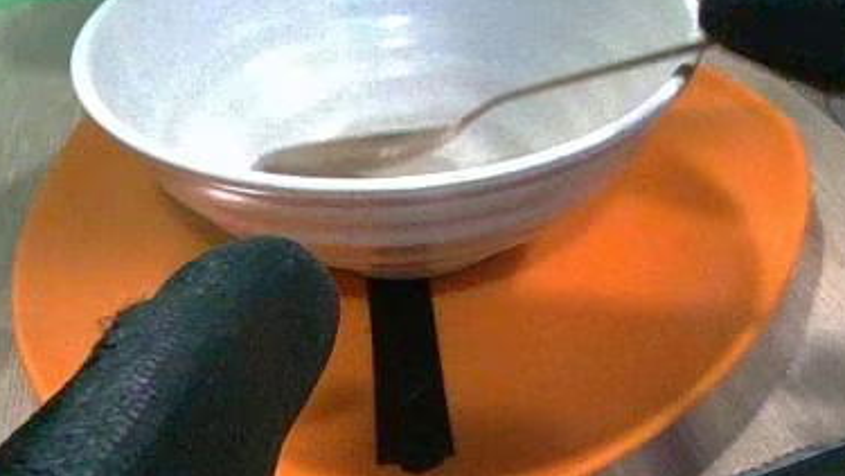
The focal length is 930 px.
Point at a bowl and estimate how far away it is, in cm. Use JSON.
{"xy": [327, 23], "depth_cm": 29.4}
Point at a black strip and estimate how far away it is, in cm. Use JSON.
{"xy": [413, 422], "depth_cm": 20.5}
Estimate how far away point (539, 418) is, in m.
0.21
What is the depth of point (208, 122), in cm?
25.9
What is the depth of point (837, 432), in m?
0.21
